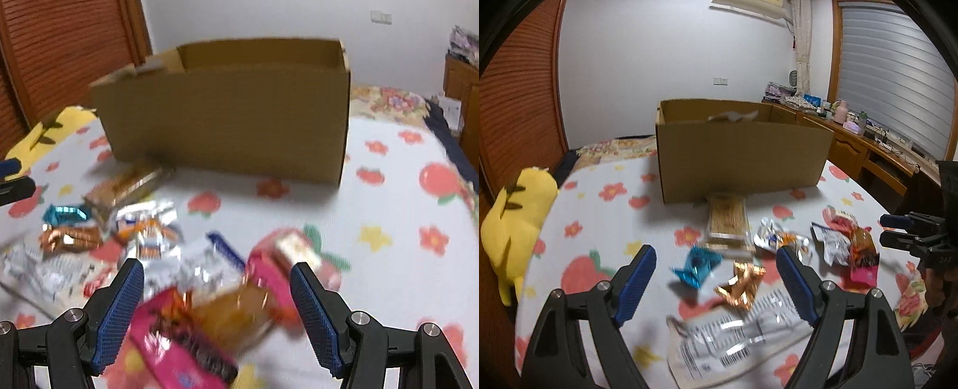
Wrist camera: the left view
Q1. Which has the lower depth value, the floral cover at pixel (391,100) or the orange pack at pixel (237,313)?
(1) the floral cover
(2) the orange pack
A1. 2

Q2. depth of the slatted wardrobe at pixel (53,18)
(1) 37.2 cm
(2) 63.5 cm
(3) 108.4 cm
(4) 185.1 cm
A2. 2

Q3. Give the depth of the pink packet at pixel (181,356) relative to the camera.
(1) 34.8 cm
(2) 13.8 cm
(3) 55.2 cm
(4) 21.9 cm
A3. 2

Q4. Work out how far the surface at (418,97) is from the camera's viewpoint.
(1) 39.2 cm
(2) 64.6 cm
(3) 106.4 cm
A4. 3

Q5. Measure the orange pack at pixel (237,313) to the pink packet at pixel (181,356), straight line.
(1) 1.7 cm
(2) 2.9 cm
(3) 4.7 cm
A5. 3

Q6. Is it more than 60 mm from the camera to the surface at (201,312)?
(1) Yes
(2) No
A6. 1

